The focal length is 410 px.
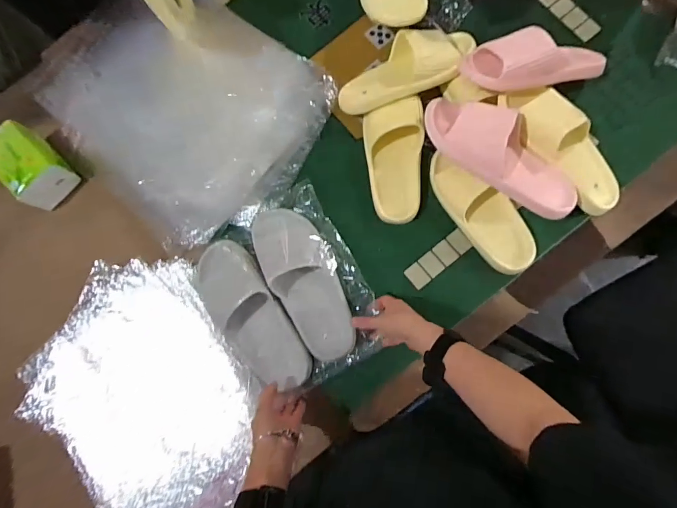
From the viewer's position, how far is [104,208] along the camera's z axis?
2.805ft

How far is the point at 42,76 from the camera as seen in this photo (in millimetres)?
824

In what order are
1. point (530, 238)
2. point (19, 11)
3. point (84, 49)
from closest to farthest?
point (530, 238), point (84, 49), point (19, 11)

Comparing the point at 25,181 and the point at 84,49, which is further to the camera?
the point at 84,49

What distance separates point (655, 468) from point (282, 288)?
0.955 meters

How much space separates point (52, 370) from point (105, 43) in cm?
60.2

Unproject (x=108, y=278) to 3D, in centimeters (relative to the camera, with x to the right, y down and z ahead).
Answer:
(-39.8, 4.3, 70.1)

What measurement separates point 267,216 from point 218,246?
99mm

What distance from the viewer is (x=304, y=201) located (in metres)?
0.688

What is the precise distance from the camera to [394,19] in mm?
664

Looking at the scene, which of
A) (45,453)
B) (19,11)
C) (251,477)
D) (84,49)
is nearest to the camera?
(251,477)

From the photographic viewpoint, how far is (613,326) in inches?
37.76

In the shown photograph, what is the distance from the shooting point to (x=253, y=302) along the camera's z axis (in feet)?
2.125

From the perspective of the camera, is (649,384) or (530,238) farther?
(649,384)

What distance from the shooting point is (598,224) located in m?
0.694

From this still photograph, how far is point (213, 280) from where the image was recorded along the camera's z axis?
687 mm

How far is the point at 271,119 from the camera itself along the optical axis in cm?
74.8

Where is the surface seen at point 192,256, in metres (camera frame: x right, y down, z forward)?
(-0.250, 0.004, 0.692)

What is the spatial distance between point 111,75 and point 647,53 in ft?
3.160

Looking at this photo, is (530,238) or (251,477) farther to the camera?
(530,238)

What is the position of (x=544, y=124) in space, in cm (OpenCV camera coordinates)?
(32.1, -20.2, 63.1)

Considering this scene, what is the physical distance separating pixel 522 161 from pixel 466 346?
0.321m

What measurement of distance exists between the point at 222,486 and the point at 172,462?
0.092 m
